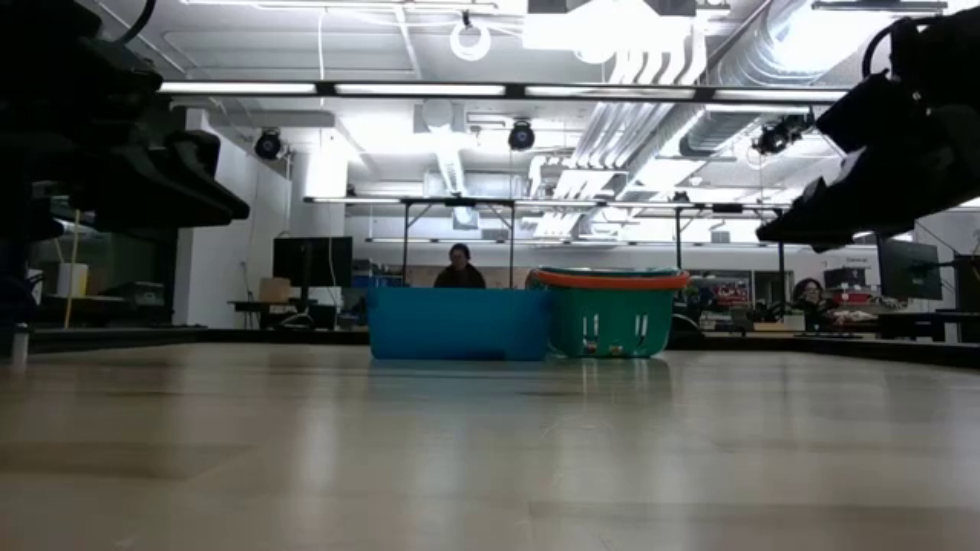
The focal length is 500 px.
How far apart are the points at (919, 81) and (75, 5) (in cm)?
59.8
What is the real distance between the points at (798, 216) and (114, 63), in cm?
48.2
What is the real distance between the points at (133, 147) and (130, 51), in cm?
7.4
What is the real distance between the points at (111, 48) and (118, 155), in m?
0.076
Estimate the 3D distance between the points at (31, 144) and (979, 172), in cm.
53.3
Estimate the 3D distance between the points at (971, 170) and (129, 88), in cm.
53.3
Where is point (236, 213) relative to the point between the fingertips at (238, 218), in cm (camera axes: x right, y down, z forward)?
-0.6, -0.4, 0.9
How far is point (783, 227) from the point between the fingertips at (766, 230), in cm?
1.7
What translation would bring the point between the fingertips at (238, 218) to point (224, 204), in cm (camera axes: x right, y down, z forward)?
-1.4, -1.1, 0.8
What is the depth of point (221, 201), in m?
0.374
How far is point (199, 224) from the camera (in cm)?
35.0
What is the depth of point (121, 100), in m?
0.343
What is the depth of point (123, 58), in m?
0.331
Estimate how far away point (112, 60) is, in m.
0.322
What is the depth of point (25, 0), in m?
0.337
